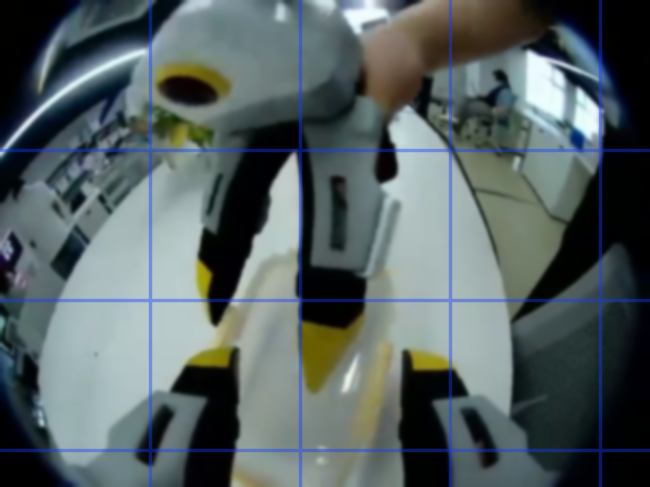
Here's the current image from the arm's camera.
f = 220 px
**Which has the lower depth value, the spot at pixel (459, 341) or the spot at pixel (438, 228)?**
The spot at pixel (459, 341)

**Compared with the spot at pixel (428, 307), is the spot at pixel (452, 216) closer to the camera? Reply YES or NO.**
NO

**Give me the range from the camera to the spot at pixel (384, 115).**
About 7.3 centimetres

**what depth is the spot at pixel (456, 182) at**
About 32.8 centimetres

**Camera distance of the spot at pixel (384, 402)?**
About 14.6 centimetres

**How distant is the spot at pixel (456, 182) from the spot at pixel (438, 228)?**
About 14.6 centimetres

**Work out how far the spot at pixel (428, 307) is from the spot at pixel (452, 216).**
About 15.9 centimetres

